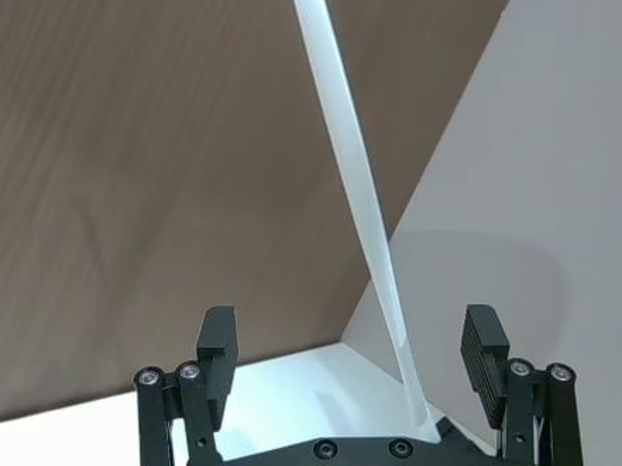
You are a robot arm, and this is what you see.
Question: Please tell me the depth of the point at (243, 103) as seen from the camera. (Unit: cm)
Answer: 40.9

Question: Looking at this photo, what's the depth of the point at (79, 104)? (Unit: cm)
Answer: 31.2

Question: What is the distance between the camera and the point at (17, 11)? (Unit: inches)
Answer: 10.4

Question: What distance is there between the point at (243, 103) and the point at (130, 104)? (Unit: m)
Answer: 0.094

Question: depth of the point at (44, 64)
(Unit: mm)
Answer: 286

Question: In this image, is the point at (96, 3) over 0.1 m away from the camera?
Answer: Yes

